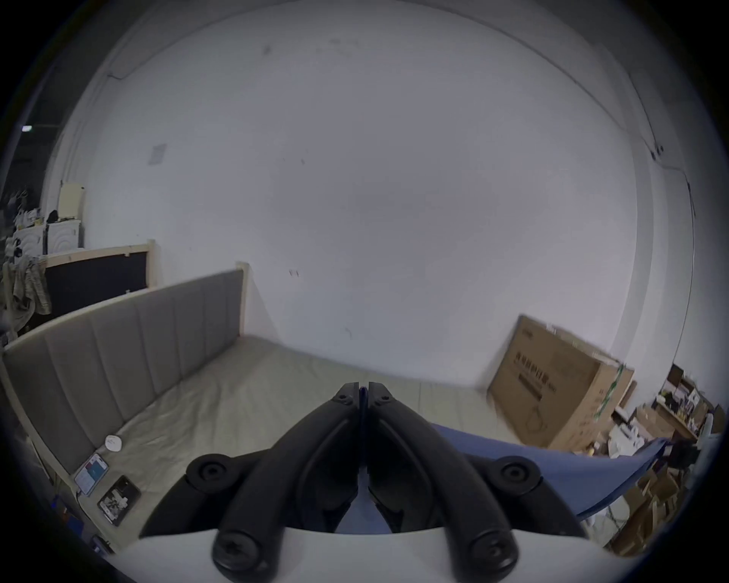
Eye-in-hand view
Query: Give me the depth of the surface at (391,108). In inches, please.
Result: Estimated at 32.8 inches.
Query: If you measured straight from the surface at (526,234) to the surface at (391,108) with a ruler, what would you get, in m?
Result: 0.959 metres or so.
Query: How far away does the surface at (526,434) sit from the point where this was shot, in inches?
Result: Maybe 26.6 inches.
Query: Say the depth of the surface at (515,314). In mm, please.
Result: I'd say 1014 millimetres.
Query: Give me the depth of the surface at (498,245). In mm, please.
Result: Depth: 942 millimetres.
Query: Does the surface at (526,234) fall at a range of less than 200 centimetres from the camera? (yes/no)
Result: yes
